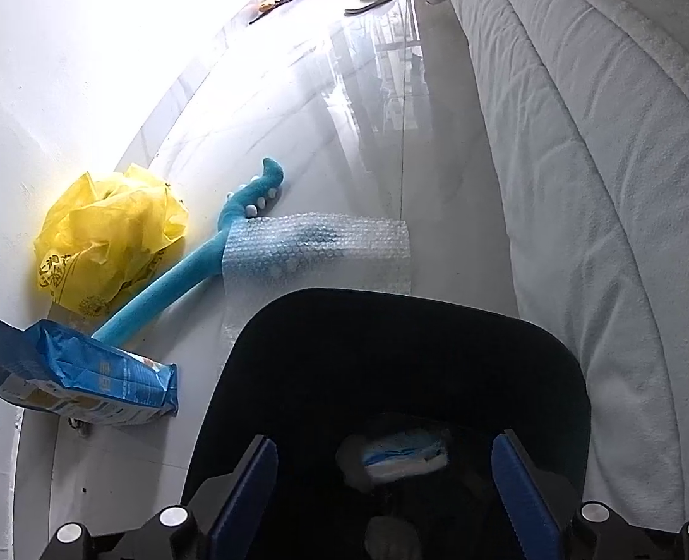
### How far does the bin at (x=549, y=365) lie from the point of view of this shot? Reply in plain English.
Looking through the camera, the bin at (x=549, y=365) is about 183 millimeters away.

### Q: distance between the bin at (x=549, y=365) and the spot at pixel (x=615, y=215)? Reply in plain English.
The 3D distance between the bin at (x=549, y=365) and the spot at pixel (x=615, y=215) comes to 91 millimeters.

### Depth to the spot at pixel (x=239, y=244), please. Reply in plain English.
The spot at pixel (x=239, y=244) lies at roughly 620 millimeters from the camera.

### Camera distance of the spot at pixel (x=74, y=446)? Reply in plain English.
Relative to the camera, the spot at pixel (x=74, y=446) sits at a depth of 579 millimeters.

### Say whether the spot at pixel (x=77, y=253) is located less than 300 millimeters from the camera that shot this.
no

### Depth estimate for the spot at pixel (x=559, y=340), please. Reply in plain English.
In this image, the depth of the spot at pixel (x=559, y=340) is roughly 188 millimeters.

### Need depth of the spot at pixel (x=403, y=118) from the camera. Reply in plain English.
The distance between the camera and the spot at pixel (x=403, y=118) comes out to 775 millimeters.

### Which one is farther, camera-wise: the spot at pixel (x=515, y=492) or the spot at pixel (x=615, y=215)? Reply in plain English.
Of the spot at pixel (x=515, y=492) and the spot at pixel (x=615, y=215), the camera is farther from the spot at pixel (x=615, y=215).

